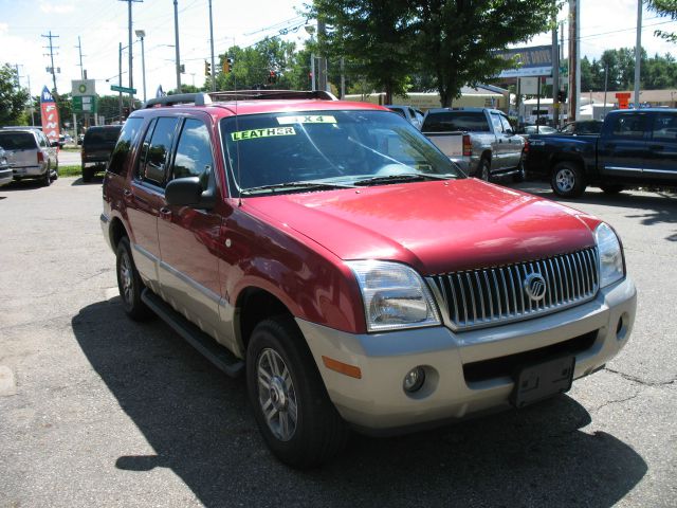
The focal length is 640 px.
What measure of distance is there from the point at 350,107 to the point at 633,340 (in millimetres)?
2848

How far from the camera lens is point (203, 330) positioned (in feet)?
13.9

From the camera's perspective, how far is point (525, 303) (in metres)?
2.97

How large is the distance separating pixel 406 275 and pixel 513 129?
15.6m

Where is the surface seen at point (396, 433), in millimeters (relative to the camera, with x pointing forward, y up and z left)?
(2828, -791, -254)

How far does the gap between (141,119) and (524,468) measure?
425cm

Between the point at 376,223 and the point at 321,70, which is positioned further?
the point at 321,70

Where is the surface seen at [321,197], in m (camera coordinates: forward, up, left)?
(3.63, 0.32, 0.10)

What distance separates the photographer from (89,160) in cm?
2075

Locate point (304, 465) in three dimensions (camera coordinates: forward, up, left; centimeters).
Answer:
(316, -104, 17)

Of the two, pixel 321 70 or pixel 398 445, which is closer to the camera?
pixel 398 445

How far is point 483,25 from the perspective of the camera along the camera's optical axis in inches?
758

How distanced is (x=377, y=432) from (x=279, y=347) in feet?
2.04

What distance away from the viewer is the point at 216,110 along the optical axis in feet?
13.9

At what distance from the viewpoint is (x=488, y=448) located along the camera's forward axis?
346cm

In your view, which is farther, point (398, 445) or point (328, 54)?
point (328, 54)

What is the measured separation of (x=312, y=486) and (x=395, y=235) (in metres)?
1.28

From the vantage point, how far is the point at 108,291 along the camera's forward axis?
706 centimetres

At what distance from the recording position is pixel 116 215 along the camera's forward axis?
19.3 feet

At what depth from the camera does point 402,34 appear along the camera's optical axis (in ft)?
66.7

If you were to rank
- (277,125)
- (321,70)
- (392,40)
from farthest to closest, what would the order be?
(321,70), (392,40), (277,125)

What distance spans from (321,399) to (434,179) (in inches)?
73.6

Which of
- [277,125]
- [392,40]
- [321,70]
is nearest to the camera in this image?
[277,125]
